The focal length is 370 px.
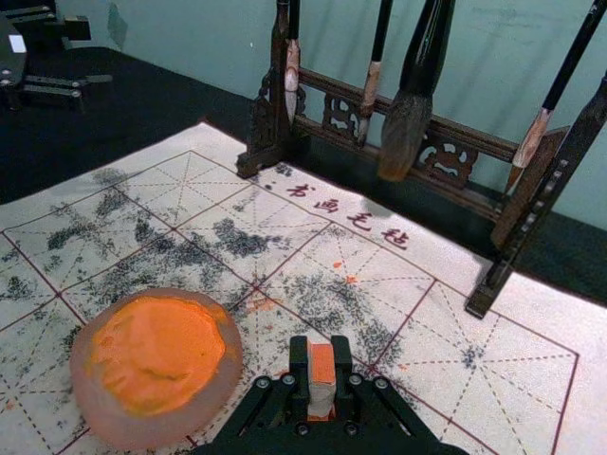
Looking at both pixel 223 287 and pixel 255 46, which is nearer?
pixel 223 287

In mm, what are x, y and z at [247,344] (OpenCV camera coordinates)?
(-35, 76, 242)

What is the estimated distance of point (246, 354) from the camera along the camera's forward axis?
23.6 centimetres

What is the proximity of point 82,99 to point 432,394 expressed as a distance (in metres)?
0.32

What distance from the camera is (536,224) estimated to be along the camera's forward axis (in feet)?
0.78

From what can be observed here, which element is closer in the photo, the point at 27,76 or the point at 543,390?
the point at 543,390

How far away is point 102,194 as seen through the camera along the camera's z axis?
0.36m

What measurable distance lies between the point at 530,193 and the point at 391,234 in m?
0.11

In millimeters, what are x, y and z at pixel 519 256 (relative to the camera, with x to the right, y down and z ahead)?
(155, 20, 263)

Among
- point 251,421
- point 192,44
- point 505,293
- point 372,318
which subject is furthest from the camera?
point 192,44

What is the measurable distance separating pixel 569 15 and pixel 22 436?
18.45 inches

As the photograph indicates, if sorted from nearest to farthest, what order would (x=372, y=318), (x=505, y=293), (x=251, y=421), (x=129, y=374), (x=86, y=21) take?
(x=251, y=421) → (x=129, y=374) → (x=372, y=318) → (x=505, y=293) → (x=86, y=21)

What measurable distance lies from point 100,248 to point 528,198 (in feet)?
1.06

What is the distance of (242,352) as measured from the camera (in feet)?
0.74

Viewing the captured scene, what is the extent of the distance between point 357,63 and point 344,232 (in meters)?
0.22

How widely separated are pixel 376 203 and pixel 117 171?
0.27 metres

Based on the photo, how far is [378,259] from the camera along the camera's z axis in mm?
303

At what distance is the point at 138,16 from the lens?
61.9 cm

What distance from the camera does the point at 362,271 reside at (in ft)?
0.96

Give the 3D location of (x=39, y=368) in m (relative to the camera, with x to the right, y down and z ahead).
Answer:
(-0.158, 0.085, 0.224)

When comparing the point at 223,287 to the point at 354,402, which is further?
the point at 223,287

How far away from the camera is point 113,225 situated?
1.066ft

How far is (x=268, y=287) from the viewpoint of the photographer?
28.0 centimetres
